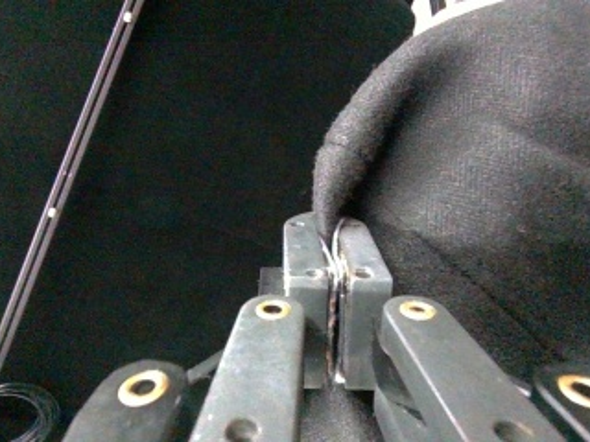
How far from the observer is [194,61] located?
1.09 metres

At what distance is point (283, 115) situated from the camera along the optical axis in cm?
123.3

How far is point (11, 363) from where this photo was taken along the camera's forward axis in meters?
1.11

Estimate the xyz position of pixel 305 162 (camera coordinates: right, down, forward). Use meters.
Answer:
(0.032, -0.188, 1.302)

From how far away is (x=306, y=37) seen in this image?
1.20 metres

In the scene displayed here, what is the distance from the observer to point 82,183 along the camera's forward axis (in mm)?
1055

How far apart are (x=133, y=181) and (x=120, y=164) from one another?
56 mm

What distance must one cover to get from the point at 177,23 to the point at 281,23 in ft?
0.97

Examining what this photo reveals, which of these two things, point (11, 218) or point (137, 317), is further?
point (137, 317)

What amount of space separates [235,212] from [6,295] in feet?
2.15

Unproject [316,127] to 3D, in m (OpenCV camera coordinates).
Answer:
(0.067, -0.299, 1.287)

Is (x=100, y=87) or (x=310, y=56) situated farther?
(x=310, y=56)

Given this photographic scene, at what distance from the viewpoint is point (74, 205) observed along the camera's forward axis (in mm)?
1062

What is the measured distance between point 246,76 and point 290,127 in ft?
0.67

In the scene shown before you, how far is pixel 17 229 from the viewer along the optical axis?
1.01 m

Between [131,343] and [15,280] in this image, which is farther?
[131,343]

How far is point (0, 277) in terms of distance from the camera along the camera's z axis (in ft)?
3.36

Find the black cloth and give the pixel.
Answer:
[496,185]
